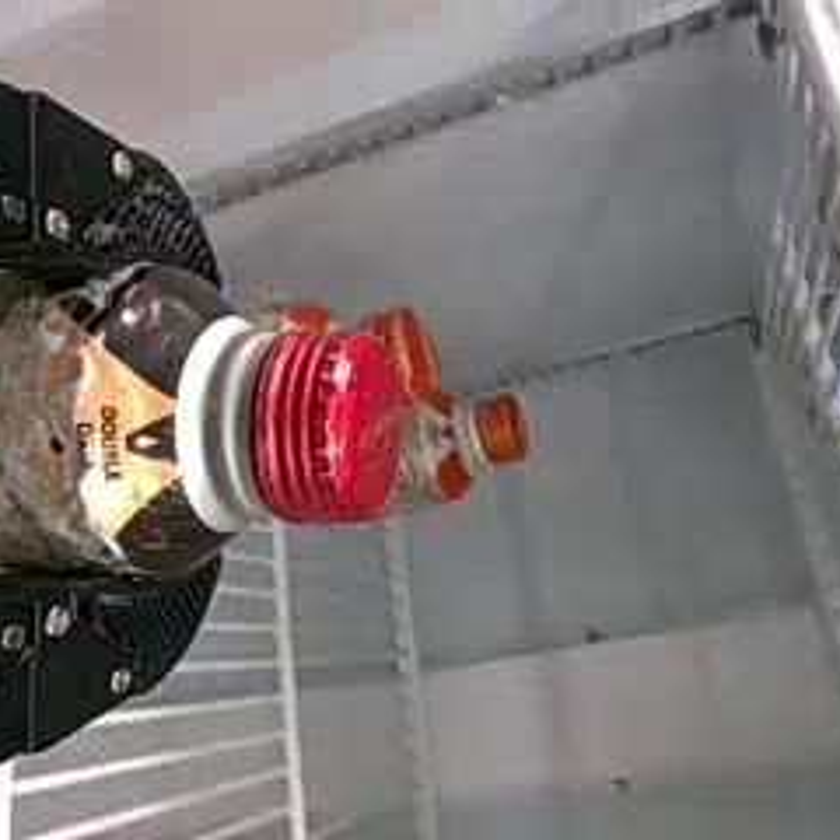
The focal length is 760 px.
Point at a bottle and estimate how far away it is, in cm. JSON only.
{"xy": [75, 428], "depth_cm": 12.6}
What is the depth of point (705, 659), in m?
0.480
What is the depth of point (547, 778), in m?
0.496
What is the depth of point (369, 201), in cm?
33.0
